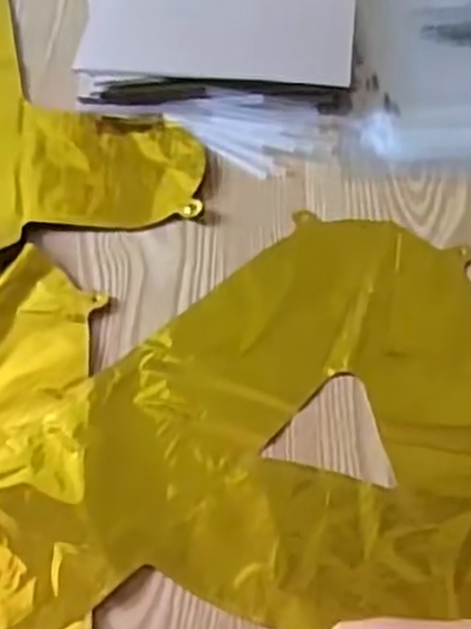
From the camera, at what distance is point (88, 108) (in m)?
0.630

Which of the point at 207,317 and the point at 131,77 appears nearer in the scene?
the point at 207,317

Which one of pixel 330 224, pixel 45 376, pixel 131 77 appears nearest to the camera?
pixel 45 376

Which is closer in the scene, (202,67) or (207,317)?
(207,317)

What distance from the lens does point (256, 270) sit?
1.745ft

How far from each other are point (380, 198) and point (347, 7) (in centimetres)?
18.9

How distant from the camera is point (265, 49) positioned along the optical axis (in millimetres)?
653

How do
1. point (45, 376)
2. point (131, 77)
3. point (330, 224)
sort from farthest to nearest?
point (131, 77), point (330, 224), point (45, 376)

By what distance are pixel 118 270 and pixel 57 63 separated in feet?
0.771

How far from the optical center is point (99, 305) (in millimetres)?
509

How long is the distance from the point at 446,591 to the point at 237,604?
0.107 m

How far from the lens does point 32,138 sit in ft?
2.005

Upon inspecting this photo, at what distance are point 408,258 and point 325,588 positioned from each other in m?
0.234

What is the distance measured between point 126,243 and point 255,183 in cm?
10.4

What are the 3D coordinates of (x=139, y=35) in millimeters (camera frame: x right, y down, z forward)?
(-78, -216, 660)

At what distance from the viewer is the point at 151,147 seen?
59.9 centimetres

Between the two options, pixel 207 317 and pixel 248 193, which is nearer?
pixel 207 317

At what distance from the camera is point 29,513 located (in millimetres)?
408

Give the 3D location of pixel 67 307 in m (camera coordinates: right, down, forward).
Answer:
(-0.108, -0.003, 0.502)

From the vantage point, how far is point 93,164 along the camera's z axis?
59.1 cm

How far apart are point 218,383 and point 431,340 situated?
0.131 meters

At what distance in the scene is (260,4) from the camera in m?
0.682

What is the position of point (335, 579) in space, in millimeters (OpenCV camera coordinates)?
(51, 135, 388)
